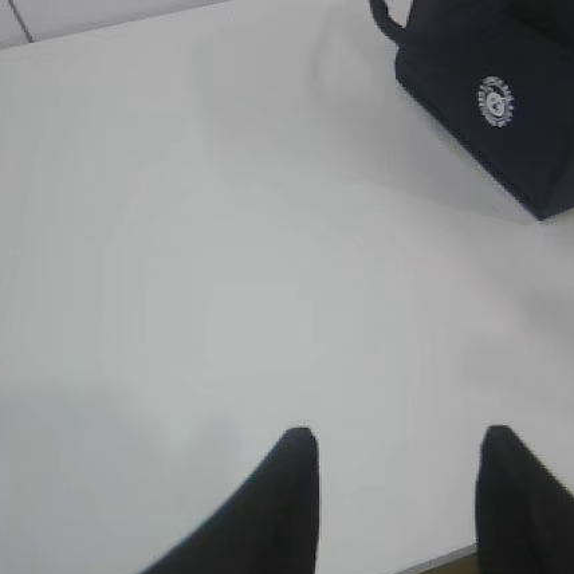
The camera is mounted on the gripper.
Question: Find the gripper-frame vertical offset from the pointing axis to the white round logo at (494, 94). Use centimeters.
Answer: You'd move 4 centimeters up.

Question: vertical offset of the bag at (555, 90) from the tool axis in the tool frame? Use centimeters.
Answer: Shift 5 centimeters up.

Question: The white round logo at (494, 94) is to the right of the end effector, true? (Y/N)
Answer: Y

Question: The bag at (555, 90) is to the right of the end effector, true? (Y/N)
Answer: Y

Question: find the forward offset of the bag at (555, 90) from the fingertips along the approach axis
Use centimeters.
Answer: The bag at (555, 90) is 32 centimeters ahead.

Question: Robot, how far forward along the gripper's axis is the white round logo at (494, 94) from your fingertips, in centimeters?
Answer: Approximately 37 centimeters.

